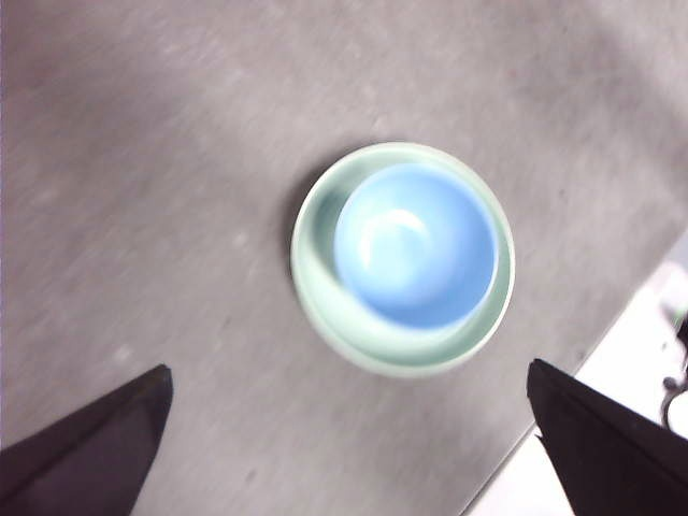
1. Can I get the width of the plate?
20.2 cm
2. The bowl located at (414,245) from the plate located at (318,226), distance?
9.0 cm
